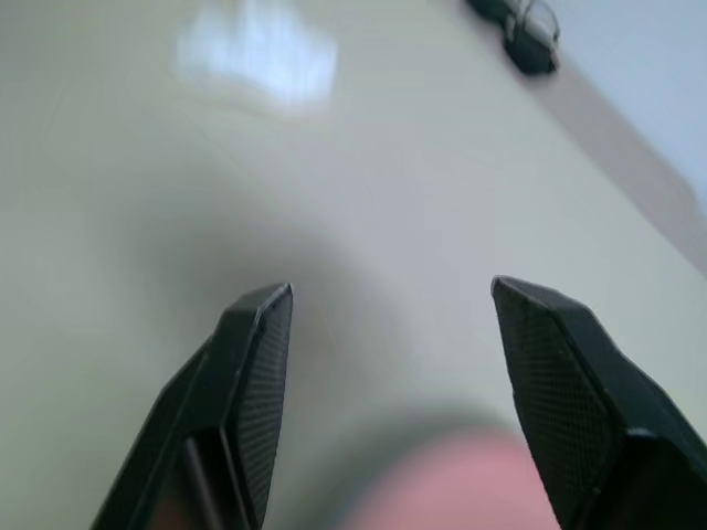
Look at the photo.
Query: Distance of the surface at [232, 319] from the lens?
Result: 74 millimetres.
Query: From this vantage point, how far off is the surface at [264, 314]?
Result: 77 millimetres.
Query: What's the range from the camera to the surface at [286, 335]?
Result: 94 millimetres.
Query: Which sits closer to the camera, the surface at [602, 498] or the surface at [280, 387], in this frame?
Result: The surface at [602, 498].
